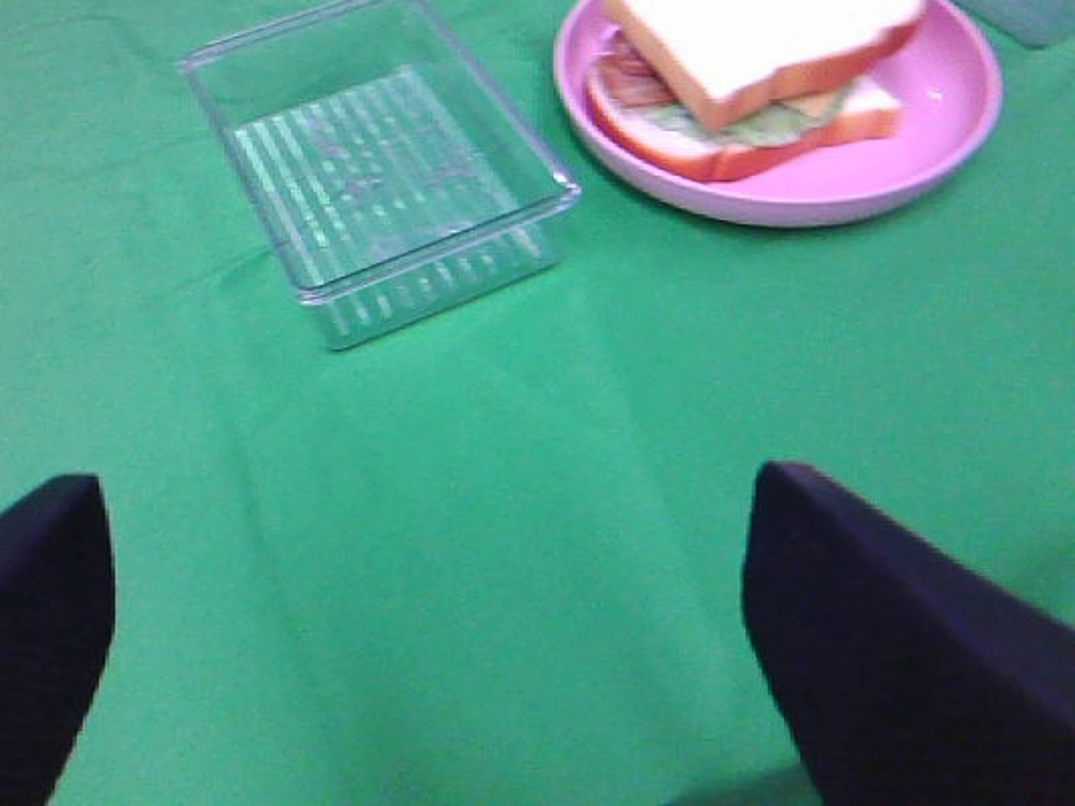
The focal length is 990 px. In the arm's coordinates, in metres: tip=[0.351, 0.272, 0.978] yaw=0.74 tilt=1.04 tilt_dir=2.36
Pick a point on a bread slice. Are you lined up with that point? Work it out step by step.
Bread slice: pixel (748, 23)
Spot straight below the gripper: below the image
Gap right in the image: about 0.143 m
Gap up in the image: about 0.343 m
Image right, in the arm's axes = (cos(yaw), sin(yaw)) = (cos(0.74), sin(0.74)) = (0.738, 0.674)
Image up, in the arm's axes = (-sin(yaw), cos(yaw)) = (-0.674, 0.738)
Move = gap right * image right + gap up * image up = 0.143 * (0.738, 0.674) + 0.343 * (-0.674, 0.738) = (-0.126, 0.350) m
Goal = tip + move = (0.351, 0.272) + (-0.126, 0.350) = (0.225, 0.622) m
Length of the move = sqrt((-0.126)^2 + 0.350^2) = 0.372 m
Lined up (within 0.02 m)? 0.372 >= 0.02, so no
